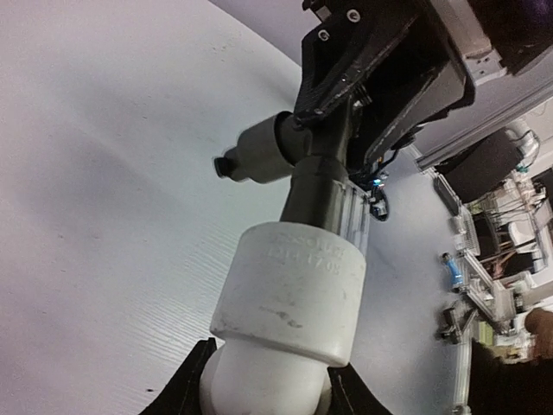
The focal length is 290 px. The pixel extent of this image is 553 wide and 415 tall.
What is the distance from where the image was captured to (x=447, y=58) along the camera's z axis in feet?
0.36

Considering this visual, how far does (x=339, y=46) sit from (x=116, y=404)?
33.4 centimetres

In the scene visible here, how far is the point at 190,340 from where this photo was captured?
0.28 meters

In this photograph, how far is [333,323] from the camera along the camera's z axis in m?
0.06

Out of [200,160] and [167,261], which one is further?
[200,160]

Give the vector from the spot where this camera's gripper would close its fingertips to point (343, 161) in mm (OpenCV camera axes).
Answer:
(26, -66, 7)

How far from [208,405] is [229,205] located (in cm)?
32.3

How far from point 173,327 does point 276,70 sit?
1.687ft

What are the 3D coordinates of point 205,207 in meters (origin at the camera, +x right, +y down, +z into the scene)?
(-0.079, 0.006, 0.357)

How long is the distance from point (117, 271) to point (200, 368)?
228mm

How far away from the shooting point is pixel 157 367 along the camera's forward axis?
0.25m

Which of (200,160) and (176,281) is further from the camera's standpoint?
(200,160)

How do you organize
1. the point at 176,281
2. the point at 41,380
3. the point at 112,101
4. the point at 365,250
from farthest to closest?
1. the point at 365,250
2. the point at 112,101
3. the point at 176,281
4. the point at 41,380

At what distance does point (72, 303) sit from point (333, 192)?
0.27 m

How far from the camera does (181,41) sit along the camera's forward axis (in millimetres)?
449

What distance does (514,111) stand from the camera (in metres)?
0.54

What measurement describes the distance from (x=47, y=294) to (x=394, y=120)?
307 mm

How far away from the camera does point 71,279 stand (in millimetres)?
234

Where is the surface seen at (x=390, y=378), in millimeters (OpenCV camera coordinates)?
(204, 296, 407)

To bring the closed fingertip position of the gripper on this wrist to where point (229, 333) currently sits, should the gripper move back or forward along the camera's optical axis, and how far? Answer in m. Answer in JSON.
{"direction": "back", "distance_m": 0.034}

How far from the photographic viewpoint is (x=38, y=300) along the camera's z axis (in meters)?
0.21

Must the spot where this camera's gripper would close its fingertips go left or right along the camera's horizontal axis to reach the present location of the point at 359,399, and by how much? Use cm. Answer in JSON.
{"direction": "right", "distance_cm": 2.4}

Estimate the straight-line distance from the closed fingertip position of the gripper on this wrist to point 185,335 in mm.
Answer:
224

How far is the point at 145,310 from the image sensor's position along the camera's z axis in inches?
10.50

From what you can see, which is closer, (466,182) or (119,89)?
(119,89)

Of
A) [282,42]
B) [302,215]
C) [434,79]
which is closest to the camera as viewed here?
[302,215]

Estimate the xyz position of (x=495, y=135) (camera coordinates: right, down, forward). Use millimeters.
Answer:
(1068, -316, 1081)
